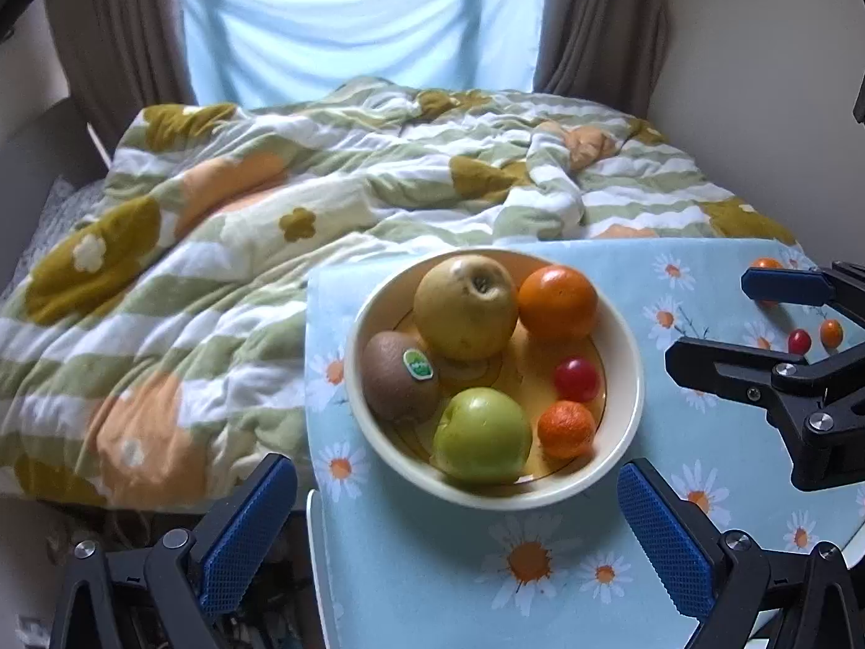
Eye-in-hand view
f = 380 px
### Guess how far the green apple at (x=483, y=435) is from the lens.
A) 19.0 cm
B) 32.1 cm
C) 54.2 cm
A

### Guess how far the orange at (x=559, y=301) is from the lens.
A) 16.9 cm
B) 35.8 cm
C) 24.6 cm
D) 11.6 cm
C

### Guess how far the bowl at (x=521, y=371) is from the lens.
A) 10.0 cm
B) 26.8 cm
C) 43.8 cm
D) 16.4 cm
B

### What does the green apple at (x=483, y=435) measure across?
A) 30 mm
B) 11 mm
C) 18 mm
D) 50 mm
D

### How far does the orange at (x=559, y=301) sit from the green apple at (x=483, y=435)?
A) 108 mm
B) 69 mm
A

